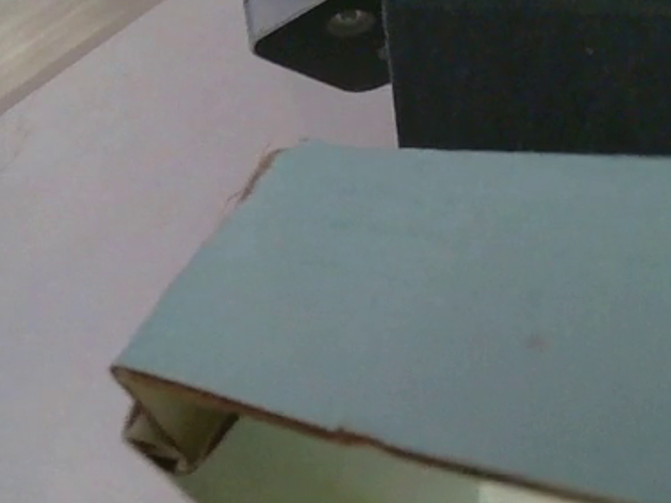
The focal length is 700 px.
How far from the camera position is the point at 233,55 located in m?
0.418

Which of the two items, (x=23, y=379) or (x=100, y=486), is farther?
(x=23, y=379)

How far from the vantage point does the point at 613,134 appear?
0.071m

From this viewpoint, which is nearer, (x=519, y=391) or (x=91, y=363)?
(x=519, y=391)

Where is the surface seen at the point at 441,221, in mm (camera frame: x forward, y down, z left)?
(53, -2, -8)

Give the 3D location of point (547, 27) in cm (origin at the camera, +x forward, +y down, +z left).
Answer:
(7.7, -2.4, -2.3)

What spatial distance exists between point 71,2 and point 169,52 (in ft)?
0.362

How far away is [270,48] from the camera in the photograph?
155 mm

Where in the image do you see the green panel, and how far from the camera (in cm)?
(568, 336), 4.3 cm

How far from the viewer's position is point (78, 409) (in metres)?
0.246

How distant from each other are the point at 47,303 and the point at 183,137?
4.48 inches

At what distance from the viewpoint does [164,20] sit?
490 millimetres

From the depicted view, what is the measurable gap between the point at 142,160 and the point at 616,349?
1.129 feet

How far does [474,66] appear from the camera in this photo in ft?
0.273

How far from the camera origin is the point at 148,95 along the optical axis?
1.358 feet

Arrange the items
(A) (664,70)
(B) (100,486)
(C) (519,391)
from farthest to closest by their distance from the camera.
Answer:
(B) (100,486) > (A) (664,70) > (C) (519,391)

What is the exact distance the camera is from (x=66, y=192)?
361 millimetres
